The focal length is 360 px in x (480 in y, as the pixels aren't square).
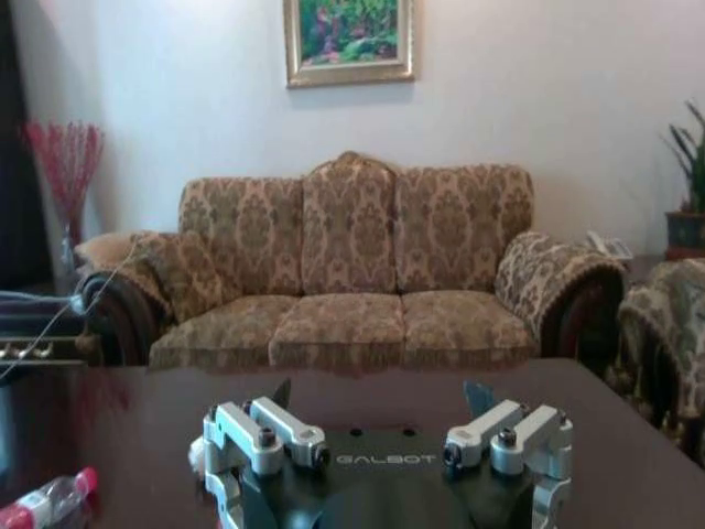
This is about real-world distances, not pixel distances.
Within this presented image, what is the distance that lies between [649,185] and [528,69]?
90.0 cm

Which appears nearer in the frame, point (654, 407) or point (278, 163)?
point (654, 407)

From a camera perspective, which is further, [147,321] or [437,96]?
[437,96]

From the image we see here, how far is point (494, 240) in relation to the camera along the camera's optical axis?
6.185ft

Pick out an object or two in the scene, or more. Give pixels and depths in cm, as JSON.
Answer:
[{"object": "bottle", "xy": [50, 501], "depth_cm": 52.3}]

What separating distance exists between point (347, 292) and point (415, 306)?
0.426 m

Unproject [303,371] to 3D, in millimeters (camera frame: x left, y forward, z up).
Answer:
(150, 1020, -215)

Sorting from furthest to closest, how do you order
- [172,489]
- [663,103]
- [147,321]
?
[663,103] → [147,321] → [172,489]

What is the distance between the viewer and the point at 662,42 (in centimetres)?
203.9

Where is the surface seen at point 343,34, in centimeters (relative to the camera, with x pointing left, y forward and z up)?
(7.7, 215.4, 107.4)

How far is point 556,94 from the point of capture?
211.5cm

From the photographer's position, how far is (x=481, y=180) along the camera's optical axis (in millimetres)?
1914

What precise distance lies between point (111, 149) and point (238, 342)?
5.471 feet

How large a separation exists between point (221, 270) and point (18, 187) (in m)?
1.512

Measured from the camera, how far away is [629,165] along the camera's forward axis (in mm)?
2126

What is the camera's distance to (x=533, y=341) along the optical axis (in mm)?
1365

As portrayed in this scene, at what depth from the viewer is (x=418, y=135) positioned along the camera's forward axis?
2209 millimetres

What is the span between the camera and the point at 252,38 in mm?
2212
